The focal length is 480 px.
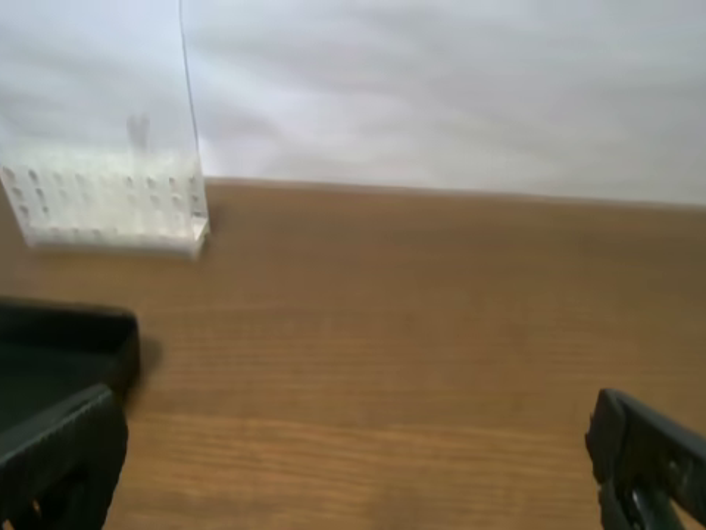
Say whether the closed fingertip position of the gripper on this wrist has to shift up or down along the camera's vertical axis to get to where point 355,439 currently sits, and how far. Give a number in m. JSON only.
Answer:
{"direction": "down", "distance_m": 0.086}

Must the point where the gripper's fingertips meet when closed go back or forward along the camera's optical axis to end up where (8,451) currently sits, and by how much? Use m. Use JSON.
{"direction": "back", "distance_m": 0.027}

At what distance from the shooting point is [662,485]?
0.075 m

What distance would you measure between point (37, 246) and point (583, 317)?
1.787ft

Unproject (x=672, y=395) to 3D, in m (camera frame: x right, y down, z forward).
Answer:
(0.249, 0.102, 0.370)

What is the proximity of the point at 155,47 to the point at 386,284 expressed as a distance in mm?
388

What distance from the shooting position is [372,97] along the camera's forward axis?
1.919 ft

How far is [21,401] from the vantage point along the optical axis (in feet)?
1.096

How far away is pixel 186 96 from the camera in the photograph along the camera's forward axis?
59.0 centimetres

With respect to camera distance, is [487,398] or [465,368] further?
[465,368]

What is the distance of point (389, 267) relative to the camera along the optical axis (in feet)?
1.627

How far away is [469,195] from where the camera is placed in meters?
0.643

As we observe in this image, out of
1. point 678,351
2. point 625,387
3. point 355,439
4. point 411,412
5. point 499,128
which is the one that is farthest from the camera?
point 499,128

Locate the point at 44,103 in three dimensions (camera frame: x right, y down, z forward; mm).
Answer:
(-383, -200, 599)

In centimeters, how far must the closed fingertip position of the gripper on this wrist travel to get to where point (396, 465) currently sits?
23.4

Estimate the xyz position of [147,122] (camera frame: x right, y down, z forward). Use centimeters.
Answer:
(-25.9, -18.0, 61.0)

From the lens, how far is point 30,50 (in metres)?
0.564

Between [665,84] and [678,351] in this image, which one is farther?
[665,84]

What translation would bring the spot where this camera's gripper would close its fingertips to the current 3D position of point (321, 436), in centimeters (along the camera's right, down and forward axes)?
(-2.2, 8.4, 22.5)

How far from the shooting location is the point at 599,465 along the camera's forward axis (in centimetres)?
9.5

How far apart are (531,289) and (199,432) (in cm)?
33.2

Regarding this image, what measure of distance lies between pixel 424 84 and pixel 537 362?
353 mm

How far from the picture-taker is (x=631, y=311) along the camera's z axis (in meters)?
0.455

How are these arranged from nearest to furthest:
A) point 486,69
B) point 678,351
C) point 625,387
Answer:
point 625,387
point 678,351
point 486,69

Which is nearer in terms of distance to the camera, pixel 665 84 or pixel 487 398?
pixel 487 398

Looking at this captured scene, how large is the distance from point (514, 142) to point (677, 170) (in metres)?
0.222

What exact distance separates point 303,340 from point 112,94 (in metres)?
0.418
